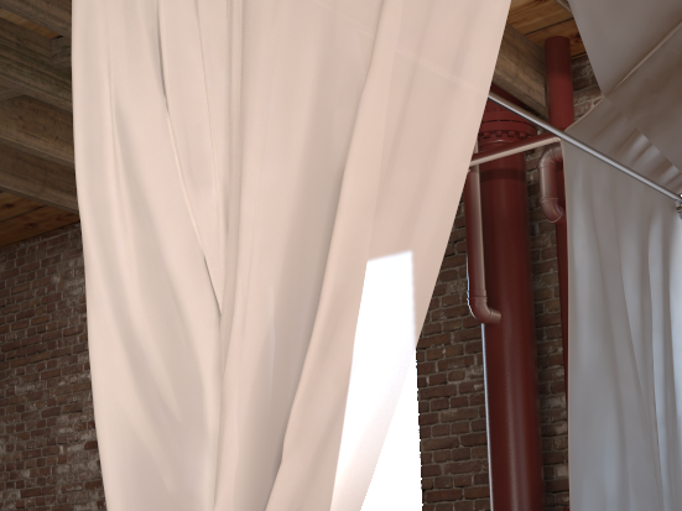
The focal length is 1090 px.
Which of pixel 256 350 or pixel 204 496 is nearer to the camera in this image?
pixel 256 350

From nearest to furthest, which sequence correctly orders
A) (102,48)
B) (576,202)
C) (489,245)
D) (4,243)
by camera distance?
(102,48), (576,202), (489,245), (4,243)

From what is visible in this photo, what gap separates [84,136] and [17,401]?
6.76 meters

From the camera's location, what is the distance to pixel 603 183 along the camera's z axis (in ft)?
9.97

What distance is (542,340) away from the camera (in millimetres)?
5196

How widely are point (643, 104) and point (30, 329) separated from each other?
6000 mm

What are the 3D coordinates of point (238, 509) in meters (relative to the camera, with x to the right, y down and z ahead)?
(-0.13, 0.31, 1.36)

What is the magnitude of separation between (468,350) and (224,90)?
13.3 ft

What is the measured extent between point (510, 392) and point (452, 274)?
3.01 ft

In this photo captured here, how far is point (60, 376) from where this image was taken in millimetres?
7735

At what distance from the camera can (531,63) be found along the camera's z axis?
17.0ft

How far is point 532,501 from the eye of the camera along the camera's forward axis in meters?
4.79

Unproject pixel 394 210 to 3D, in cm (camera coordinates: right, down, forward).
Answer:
(6, -5, 131)

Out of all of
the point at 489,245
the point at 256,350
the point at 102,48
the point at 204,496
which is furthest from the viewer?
the point at 489,245

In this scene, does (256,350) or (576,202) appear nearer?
(256,350)

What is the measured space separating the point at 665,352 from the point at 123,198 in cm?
214

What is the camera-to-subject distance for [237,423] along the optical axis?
1.37 meters

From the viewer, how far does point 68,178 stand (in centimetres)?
678

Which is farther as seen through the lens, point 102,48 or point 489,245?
point 489,245

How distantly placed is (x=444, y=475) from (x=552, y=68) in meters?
2.05

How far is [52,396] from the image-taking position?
775 centimetres

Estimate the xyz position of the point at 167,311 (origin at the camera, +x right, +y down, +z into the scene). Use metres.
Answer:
(-0.24, 0.08, 1.56)

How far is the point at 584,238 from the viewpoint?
9.48 ft
